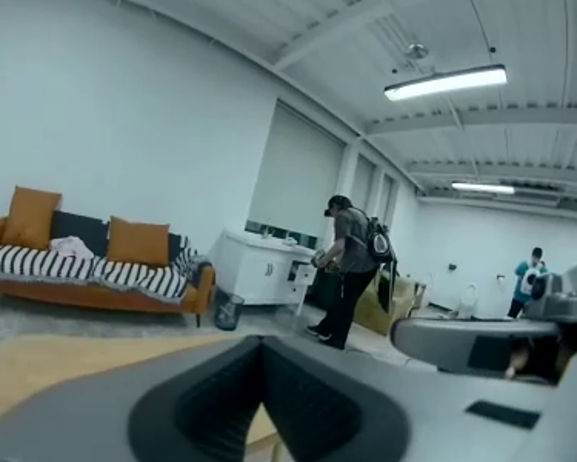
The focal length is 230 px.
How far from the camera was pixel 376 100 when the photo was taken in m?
2.878

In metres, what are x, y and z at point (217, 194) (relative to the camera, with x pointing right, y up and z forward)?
(-0.738, 0.380, 2.335)

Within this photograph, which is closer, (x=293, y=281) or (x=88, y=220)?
(x=88, y=220)

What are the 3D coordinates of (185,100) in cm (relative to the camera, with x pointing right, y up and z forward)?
(-98.3, 127.4, 193.6)

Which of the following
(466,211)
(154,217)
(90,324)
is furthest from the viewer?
(466,211)

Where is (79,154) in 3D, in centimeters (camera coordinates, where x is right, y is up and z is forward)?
(-172.1, 63.2, 142.7)

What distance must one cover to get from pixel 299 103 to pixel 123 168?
2.299 meters

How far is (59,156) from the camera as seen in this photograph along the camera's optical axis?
1.320 m

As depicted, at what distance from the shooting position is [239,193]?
2.501m

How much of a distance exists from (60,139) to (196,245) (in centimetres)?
159.5

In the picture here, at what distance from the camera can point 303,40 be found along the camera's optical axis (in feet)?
6.243

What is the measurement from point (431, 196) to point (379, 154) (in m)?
1.993

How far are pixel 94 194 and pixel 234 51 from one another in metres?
2.105

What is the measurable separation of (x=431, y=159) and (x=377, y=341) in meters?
3.600

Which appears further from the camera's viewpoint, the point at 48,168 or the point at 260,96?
the point at 260,96

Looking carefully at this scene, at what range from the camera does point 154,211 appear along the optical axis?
6.366ft

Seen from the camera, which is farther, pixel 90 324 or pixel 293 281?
pixel 293 281

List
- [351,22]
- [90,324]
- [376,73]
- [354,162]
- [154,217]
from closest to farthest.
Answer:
[90,324], [351,22], [154,217], [376,73], [354,162]

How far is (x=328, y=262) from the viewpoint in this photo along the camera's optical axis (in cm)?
205.8

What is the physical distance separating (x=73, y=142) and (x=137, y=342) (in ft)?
5.973

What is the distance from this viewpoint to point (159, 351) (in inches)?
26.35

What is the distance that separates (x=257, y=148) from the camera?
256.9cm

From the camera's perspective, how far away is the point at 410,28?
4.507 ft
